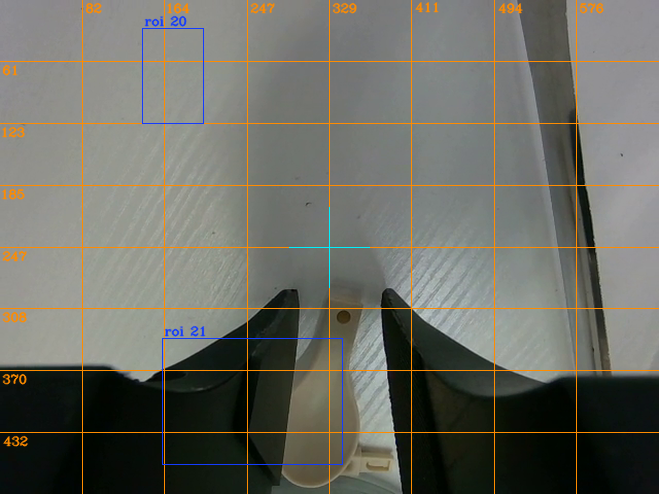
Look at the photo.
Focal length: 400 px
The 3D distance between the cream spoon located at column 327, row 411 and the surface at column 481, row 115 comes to 12 cm.
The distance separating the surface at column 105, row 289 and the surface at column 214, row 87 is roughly 8 cm.
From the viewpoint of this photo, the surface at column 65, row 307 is 15 cm away.
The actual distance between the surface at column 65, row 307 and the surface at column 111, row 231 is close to 4 cm.
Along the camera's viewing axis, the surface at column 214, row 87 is 13 cm out.
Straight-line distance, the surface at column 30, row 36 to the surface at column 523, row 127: 16 cm.
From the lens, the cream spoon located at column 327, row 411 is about 16 cm away.
